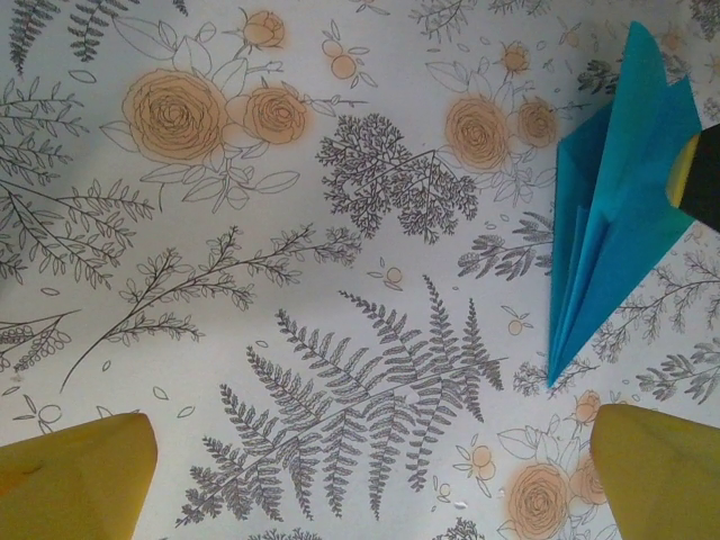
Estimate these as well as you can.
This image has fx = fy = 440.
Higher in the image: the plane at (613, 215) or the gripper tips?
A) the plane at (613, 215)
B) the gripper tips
A
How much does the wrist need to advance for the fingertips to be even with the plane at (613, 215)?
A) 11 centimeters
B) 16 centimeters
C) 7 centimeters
B
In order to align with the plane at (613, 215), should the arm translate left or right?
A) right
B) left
A
